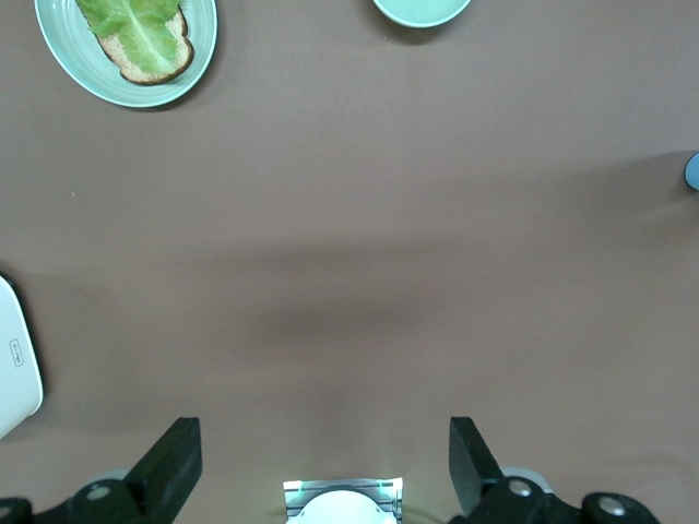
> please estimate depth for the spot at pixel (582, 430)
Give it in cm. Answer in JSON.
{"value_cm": 68.7}
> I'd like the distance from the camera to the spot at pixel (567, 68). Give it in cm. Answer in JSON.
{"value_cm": 53.4}
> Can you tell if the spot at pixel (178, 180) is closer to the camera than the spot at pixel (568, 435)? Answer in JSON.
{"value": true}
